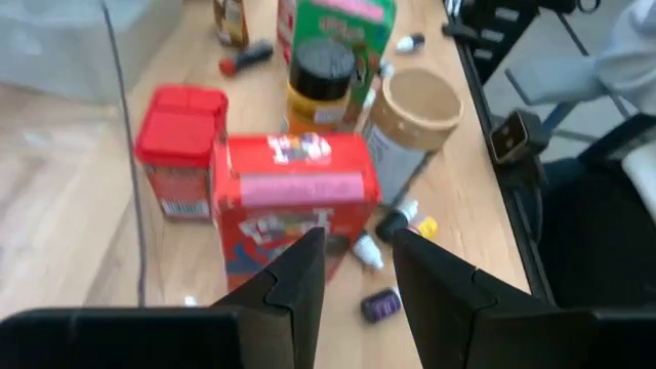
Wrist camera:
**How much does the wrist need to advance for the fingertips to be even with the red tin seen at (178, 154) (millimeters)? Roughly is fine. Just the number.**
92

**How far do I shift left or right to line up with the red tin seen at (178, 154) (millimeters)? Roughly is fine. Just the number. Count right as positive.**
-99

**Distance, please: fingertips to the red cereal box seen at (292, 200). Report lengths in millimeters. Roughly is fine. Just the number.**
46

